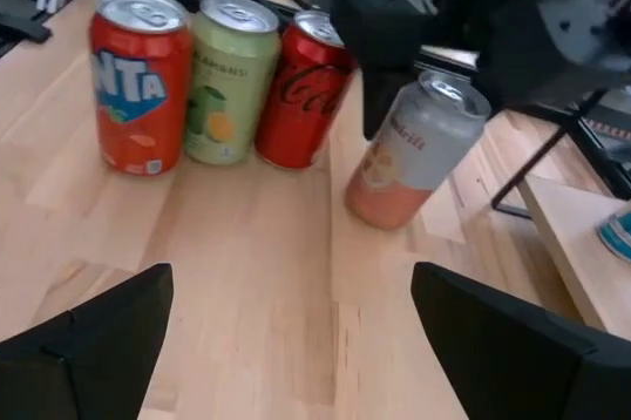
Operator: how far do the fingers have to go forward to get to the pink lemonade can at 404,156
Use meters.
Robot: 0.184 meters
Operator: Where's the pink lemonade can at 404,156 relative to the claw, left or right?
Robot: right
